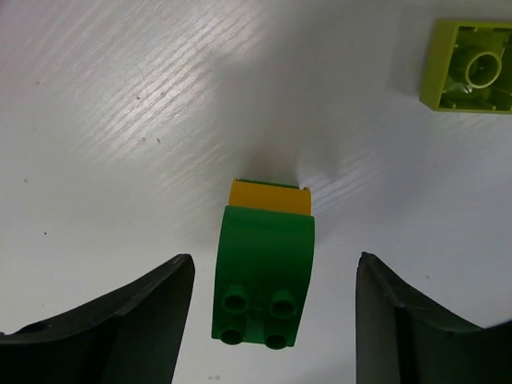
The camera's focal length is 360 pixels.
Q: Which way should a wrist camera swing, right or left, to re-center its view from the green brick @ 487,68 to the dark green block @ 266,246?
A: Left.
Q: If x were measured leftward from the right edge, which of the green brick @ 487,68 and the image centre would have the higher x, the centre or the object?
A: The centre.
